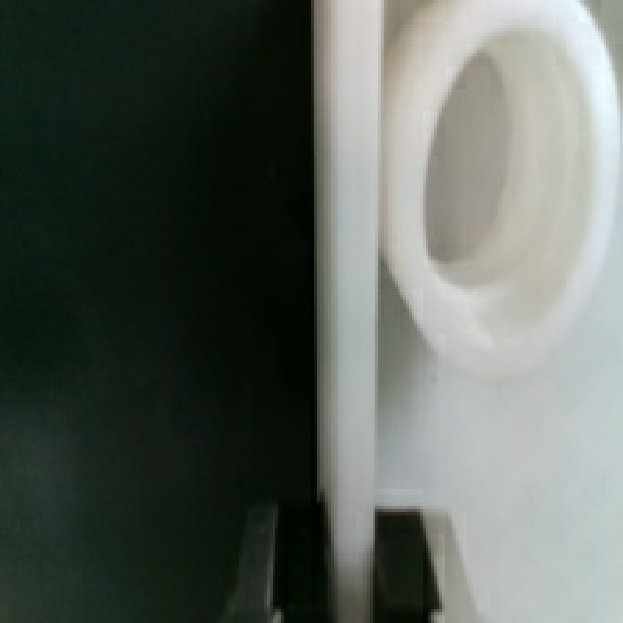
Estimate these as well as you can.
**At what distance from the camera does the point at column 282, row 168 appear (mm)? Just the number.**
103

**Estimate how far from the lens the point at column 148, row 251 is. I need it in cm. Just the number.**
9.8

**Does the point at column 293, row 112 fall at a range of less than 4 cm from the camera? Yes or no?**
No

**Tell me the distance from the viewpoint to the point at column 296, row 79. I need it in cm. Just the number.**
10.0

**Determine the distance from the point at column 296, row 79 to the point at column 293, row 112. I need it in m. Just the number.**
0.004

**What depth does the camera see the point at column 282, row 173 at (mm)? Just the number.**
103

